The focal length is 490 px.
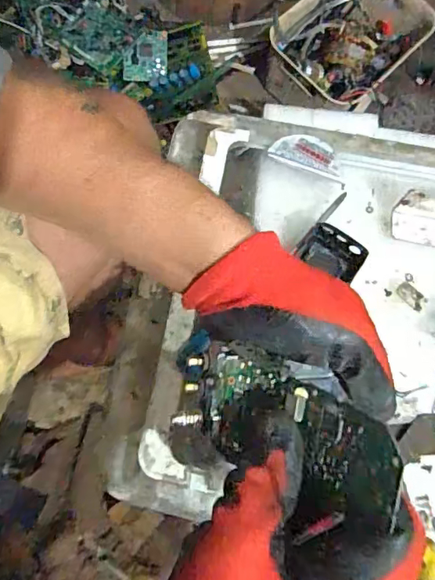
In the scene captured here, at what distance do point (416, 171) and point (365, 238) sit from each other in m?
0.106

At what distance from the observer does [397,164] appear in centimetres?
54.9

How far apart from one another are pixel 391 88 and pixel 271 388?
2.689ft

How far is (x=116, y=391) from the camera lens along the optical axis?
476 millimetres

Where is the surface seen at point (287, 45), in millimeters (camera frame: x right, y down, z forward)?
(121, -424, 774)

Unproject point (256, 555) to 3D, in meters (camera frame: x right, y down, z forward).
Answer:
(0.014, 0.098, 0.226)

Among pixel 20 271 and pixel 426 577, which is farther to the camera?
pixel 426 577

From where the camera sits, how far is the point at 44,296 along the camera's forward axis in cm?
39.2

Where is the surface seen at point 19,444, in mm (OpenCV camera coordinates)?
(-282, 201, 748)

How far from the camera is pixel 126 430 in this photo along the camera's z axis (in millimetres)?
468

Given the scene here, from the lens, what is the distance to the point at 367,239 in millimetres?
525

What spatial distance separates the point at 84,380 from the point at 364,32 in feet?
2.639

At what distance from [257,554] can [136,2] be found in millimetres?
1139

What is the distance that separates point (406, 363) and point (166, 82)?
0.617 metres

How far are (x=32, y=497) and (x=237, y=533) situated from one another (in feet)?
1.885

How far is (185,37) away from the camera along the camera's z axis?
84.1 cm

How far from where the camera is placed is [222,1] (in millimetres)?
876

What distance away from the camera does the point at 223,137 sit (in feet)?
1.793

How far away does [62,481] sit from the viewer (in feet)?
2.370
